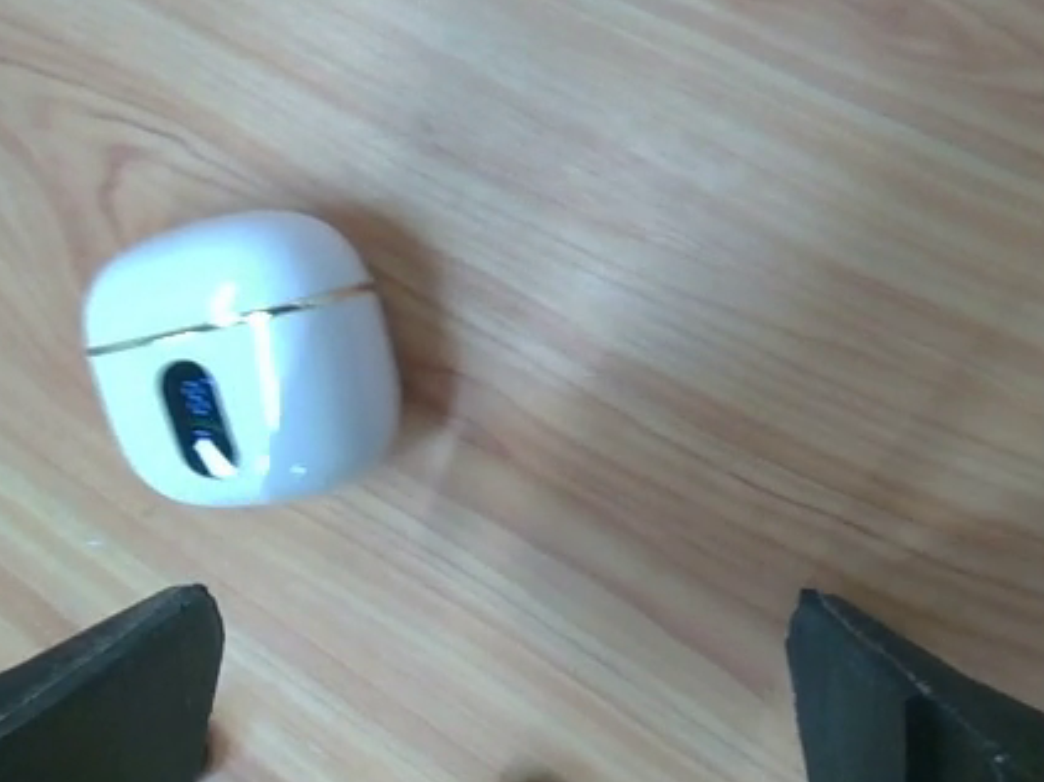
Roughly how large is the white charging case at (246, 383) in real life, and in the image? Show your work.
Real size ≈ 4.3 cm
Endpoints: (206, 222), (275, 500)
Size in the image = √((275 - 206)² + (500 - 222)²) = 286 px
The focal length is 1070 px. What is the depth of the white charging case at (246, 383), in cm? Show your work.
Depth = focal length × real size / size in the image = 1070 × 4.3 / 286 = 16.1 cm
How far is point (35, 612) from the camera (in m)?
0.238
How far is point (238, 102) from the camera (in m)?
0.170
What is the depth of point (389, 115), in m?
0.158
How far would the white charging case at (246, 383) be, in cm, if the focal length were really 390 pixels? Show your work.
Depth = focal length × real size / size in the image = 390 × 4.3 / 286 = 5.9 cm
